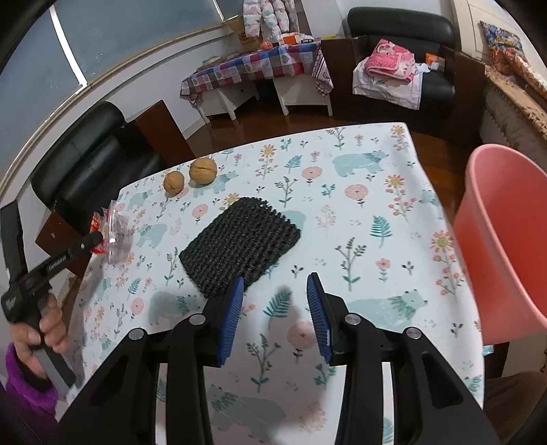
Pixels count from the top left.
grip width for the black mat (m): 0.10
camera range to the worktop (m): 0.18
